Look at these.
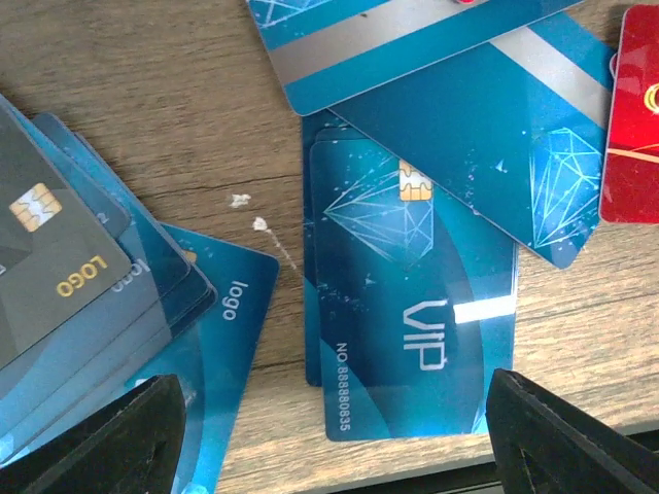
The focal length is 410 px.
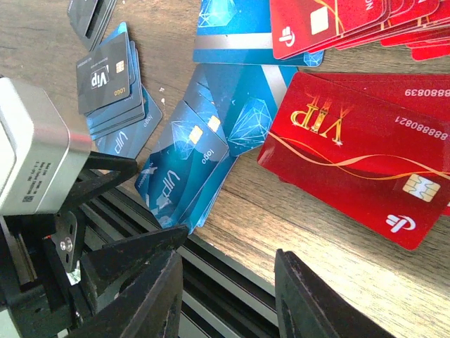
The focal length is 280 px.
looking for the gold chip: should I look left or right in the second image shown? right
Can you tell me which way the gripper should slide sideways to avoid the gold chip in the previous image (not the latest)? right
